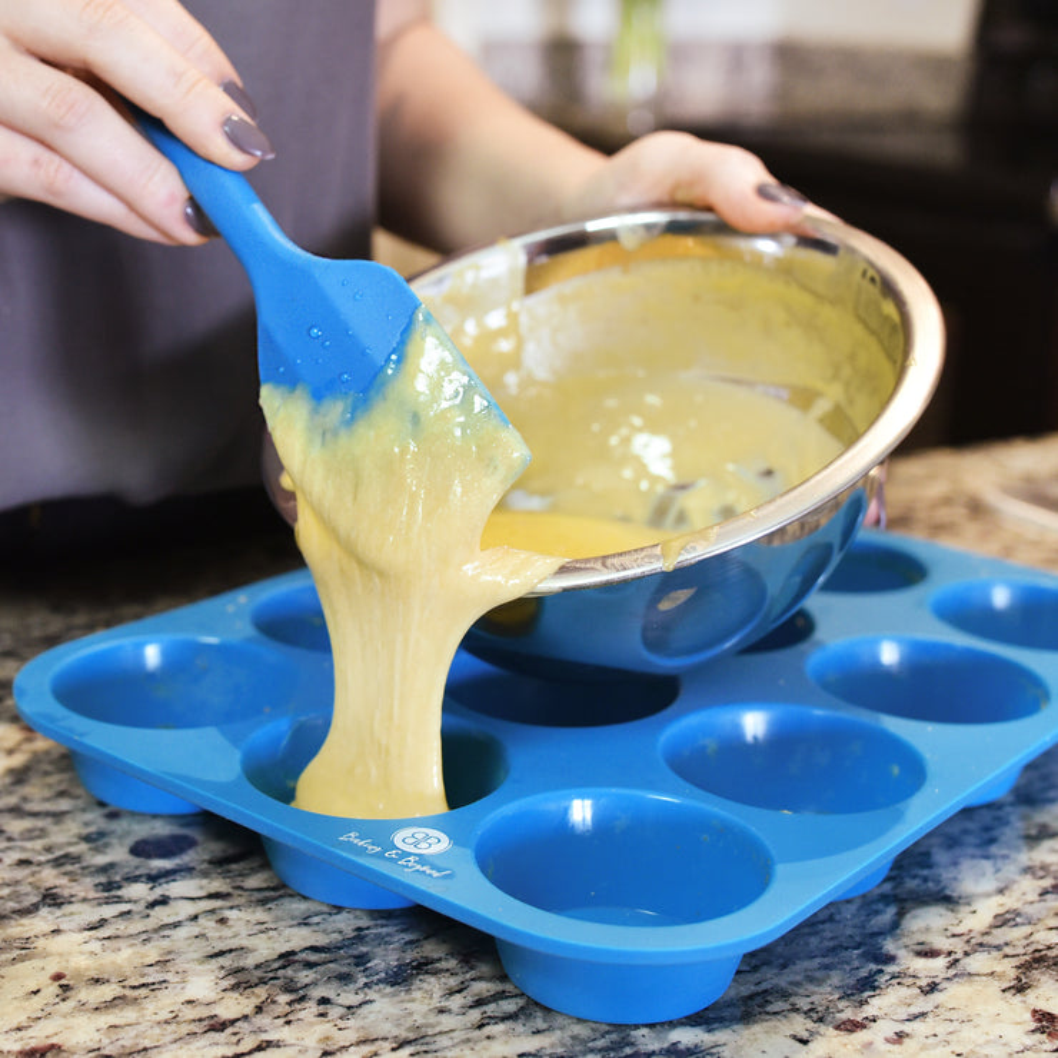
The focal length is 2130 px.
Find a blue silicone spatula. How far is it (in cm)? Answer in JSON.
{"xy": [305, 290], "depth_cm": 53.4}
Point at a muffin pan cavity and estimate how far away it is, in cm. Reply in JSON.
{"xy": [794, 758], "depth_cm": 57.3}
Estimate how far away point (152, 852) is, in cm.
52.6
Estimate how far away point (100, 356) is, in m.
0.64
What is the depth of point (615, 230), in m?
0.66
